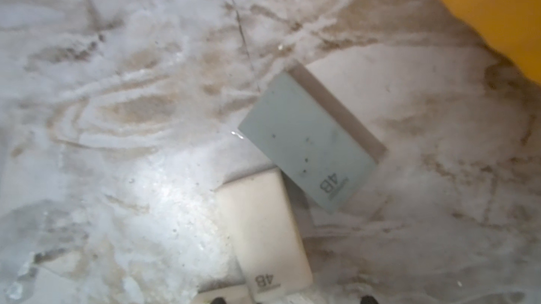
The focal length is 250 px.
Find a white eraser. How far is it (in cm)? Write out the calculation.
Pixel: (253, 200)
Edges: (246, 177), (282, 295)
Apparent size = √((282 − 246)² + (295 − 177)²) = 123 px
Physical size ≈ 4.4 cm
Distance = focal length × physical size ÷ apparent size = 250 × 4.4 ÷ 123 = 8.9 cm
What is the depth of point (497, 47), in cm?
7.7
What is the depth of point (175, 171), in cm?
9.9
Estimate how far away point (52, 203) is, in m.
0.104
